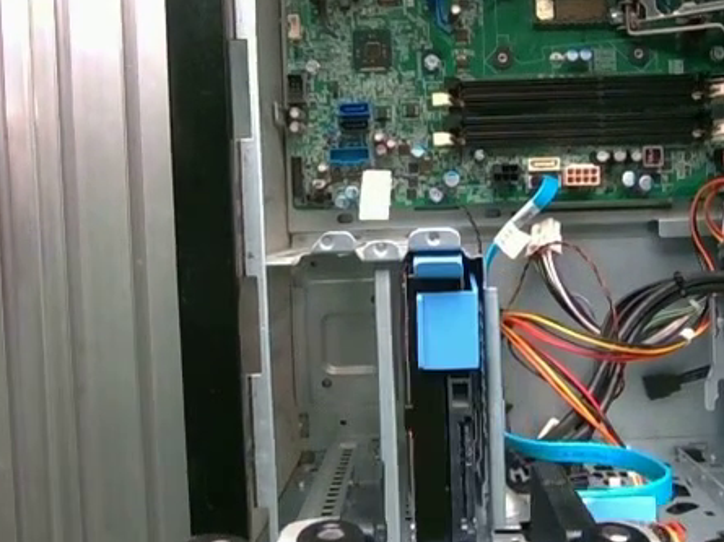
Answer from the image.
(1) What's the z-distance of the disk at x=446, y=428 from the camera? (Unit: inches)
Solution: Around 8.9 inches
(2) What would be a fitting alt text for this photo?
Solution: Inside view of a desktop computer with a green circuit board, a drive bay and bundles of coloured cables.
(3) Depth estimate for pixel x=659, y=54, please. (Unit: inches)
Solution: Around 13.2 inches
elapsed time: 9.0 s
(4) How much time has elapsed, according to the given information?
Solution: The elapsed time is 9.0 s.
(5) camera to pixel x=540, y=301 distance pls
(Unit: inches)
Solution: Around 14.3 inches
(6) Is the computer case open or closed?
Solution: The computer case is open, with its insides showing.
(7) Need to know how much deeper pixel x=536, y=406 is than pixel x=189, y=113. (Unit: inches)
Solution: Around 6.7 inches
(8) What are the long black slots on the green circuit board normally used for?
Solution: They are normally used to hold the computer's memory modules.
